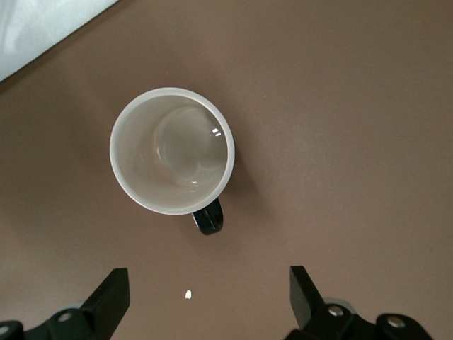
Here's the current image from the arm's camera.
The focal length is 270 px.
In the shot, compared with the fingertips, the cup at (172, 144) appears higher.
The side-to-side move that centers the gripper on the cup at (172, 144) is 4.7cm to the left.
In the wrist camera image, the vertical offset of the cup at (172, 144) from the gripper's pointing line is 7.2cm up.
